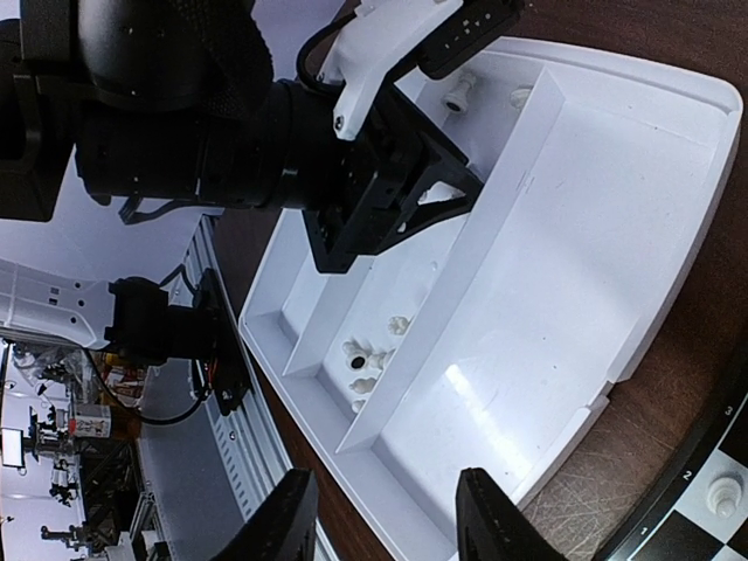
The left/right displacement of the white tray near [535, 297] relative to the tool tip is 8.0 cm to the right.
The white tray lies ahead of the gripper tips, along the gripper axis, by 11.4 cm.
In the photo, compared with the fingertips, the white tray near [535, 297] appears higher.
